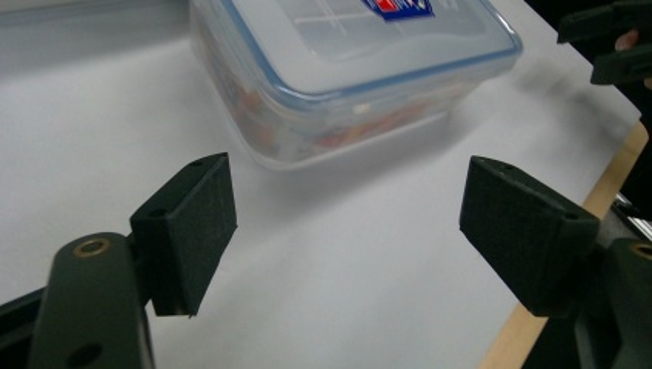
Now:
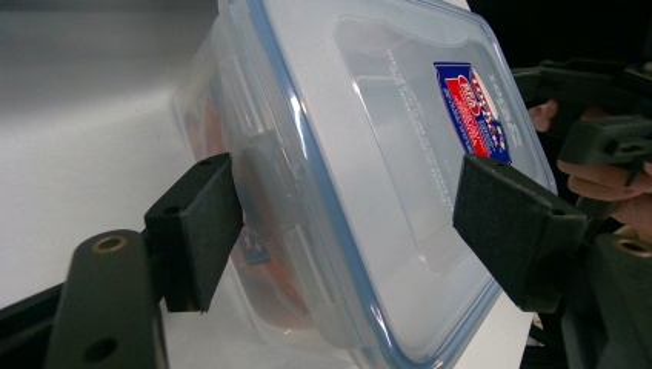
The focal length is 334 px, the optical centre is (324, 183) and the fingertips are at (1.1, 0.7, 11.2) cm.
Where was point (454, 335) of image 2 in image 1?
[348, 89]
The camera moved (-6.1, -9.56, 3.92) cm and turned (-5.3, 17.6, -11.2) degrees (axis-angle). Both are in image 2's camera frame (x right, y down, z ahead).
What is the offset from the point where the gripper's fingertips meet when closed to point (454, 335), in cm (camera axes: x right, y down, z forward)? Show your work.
Match in image 1: (348, 89)
Lens distortion: small
Without the rotation = (348, 89) rotated by (5.3, -17.6, 11.2) degrees = (266, 49)
Parallax in y = 49 - 335 = -286 px
Pixels from centre = 49 - 183 = -134 px
Depth = (focal length * move down - pixels from centre * move ahead) / parallax = (334 * (-9.56) - (-134) * 3.92) / (-286) = (-3193.04 - (-525.28)) / (-286) = -2667.76 / (-286) = 9.3 cm
Right of the camera = (x - centre x) * depth / focal length = (454 - 324) * 9.3 / 334 = 3.6 cm
Down from the camera = (y - centre y) * depth / focal length = (335 - 183) * 9.3 / 334 = 4.2 cm
Offset = (right, down, depth) - fingertips = (3.6, 4.2, 9.3) - (1.1, 0.7, 11.2) = (2.5, 3.5, -1.9) cm
Between the fingers? no
